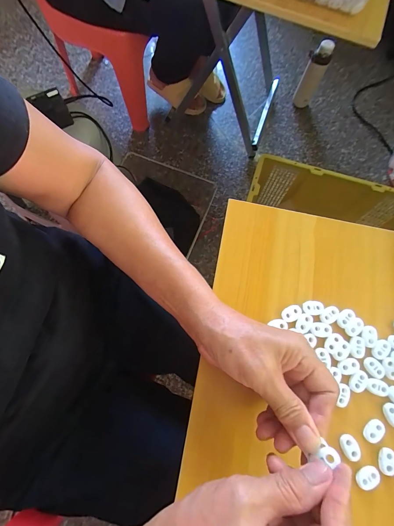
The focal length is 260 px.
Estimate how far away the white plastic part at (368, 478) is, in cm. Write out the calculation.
Opposite edges: (368, 465), (368, 491)
True span ≈ 2.4 cm
Span in pixels = 491 − 465 = 26 px
Distance from the camera = focal length × true span / span in pixels = 260 × 2.4 / 26 = 24.0 cm
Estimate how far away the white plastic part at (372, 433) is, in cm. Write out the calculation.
Opposite edges: (374, 418), (374, 444)
True span ≈ 2.5 cm
Span in pixels = 444 − 418 = 26 px
Distance from the camera = focal length × true span / span in pixels = 260 × 2.5 / 26 = 25.0 cm
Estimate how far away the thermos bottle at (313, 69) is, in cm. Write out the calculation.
Opposite edges: (329, 39), (297, 108)
True span ≈ 27.8 cm
Span in pixels = √((329 − 297)² + (108 − 39)²) = 76 px
Distance from the camera = focal length × true span / span in pixels = 260 × 27.8 / 76 = 95.1 cm
